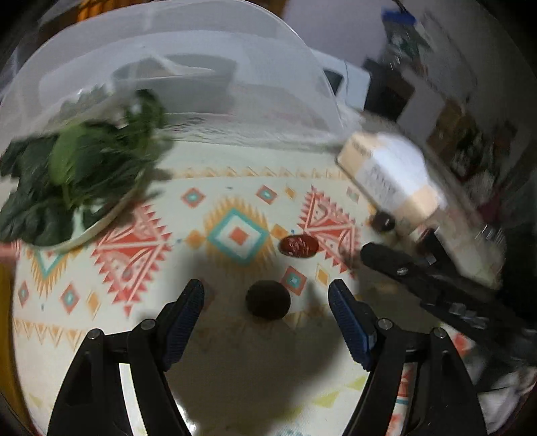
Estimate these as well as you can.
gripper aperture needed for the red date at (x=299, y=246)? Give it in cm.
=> 2 cm
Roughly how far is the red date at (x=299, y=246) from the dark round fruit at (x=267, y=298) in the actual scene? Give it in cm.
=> 5 cm
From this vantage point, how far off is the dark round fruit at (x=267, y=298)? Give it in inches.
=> 5 in
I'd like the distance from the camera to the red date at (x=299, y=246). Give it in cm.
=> 16 cm
